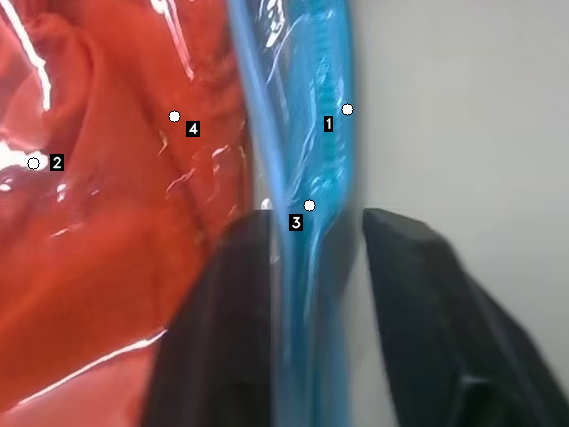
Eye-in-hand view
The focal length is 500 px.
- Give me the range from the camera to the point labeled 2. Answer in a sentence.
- The range from the camera to the point labeled 2 is 10.5 cm.
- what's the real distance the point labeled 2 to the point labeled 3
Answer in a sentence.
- A straight line from the point labeled 2 to the point labeled 3 would be 6.0 cm long.
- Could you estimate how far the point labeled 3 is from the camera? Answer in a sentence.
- In camera coordinates, the point labeled 3 has a depth of 9.9 cm.
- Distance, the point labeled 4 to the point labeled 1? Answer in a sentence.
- The distance separating the point labeled 4 and the point labeled 1 is roughly 3.7 cm.
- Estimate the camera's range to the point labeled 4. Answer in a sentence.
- The camera sees the point labeled 4 at a depth of 10.7 cm.
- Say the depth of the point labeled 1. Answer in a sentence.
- From where the picture was taken, the point labeled 1 is about 10.5 cm away.
